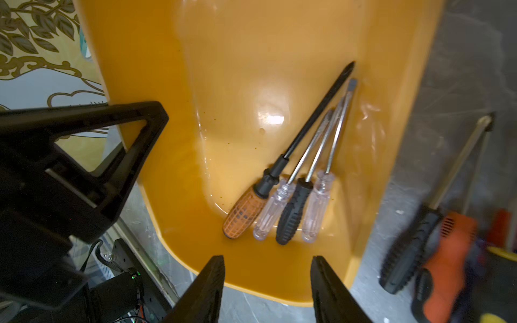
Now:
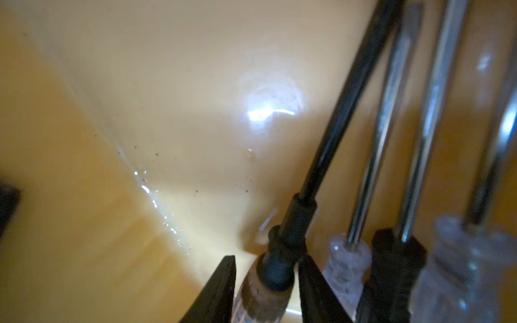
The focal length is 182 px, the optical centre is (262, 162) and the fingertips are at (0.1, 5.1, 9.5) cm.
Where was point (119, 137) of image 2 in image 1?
[198, 105]
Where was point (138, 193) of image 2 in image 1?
[197, 136]
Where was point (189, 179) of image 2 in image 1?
[227, 136]
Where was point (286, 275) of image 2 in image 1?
[267, 191]
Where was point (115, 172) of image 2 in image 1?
[190, 122]
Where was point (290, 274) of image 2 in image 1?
[266, 192]
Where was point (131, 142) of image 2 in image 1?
[203, 109]
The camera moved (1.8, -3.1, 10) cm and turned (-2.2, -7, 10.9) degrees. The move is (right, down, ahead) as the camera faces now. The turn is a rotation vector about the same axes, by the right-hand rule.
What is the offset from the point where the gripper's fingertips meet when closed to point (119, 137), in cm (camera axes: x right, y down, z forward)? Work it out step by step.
In image 1: (198, 105)
Lens distortion: small
Corrected for the turn = (198, 105) rotated by (2.2, 7, -10.9) degrees = (212, 110)
Shift in x = 212 - 119 = 93 px
Pixels from centre = 212 - 262 = -50 px
Depth = (focal length · move right - pixels from centre · move ahead) / shift = (182 · 1.8 - (-50) · 10) / 93 = (327.6 - (-500)) / 93 = 827.6 / 93 = 8.9 cm
Right of the camera ≈ -7.1 cm
Down from the camera ≈ -1.1 cm
Offset = (right, down, depth) - fingertips = (-7.1, -1.1, 8.9) - (0.1, 5.1, 9.5) = (-7.2, -6.2, -0.6) cm
Would the fingertips close on that exact spot? no
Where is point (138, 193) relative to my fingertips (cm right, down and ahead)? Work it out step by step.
In image 1: (197, 136)
Lens distortion: small
Corrected for the turn = (197, 136) rotated by (2.2, 7, -10.9) degrees = (217, 140)
Shift in x = 217 - 138 = 79 px
Pixels from centre = 217 - 262 = -45 px
Depth = (focal length · move right - pixels from centre · move ahead) / shift = (182 · 1.8 - (-45) · 10) / 79 = (327.6 - (-450)) / 79 = 777.6 / 79 = 9.8 cm
Right of the camera = (x - centre x) · depth / focal length = (138 - 262) · 9.8 / 182 = -6.7 cm
Down from the camera = (y - centre y) · depth / focal length = (193 - 162) · 9.8 / 182 = 1.7 cm
Offset = (right, down, depth) - fingertips = (-6.7, 1.7, 9.8) - (0.1, 5.1, 9.5) = (-6.8, -3.4, 0.3) cm
Would the fingertips close on that exact spot? no
